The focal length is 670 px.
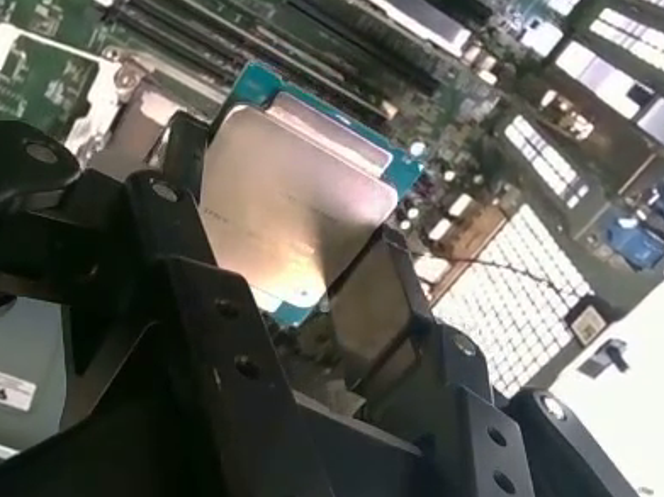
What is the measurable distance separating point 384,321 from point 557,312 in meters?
0.181

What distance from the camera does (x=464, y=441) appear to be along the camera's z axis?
90mm

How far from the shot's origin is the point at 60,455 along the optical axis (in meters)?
0.066

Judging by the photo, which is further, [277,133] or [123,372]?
[277,133]

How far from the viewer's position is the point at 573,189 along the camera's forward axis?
11.46 inches

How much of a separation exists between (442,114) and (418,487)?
294 millimetres

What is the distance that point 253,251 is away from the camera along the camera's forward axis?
147mm

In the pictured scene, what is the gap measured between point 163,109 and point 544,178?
7.33 inches

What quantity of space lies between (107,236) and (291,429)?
0.047m

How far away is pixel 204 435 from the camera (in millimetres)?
69

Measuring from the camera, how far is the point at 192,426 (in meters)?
0.072

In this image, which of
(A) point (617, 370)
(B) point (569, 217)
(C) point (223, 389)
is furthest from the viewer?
(B) point (569, 217)

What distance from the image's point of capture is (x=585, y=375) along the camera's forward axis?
260 millimetres

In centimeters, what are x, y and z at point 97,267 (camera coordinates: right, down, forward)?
(-3.7, 0.3, 10.2)

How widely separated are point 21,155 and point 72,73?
252mm

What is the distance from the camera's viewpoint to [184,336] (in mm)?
78

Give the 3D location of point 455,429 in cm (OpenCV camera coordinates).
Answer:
(1.6, 2.4, 9.3)

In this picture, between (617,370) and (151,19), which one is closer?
(617,370)

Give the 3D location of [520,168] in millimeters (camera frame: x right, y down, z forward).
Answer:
(91, -39, 336)

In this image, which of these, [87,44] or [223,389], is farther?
[87,44]

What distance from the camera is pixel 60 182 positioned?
0.324 ft

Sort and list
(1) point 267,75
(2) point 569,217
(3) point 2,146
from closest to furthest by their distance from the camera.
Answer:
(3) point 2,146 → (1) point 267,75 → (2) point 569,217
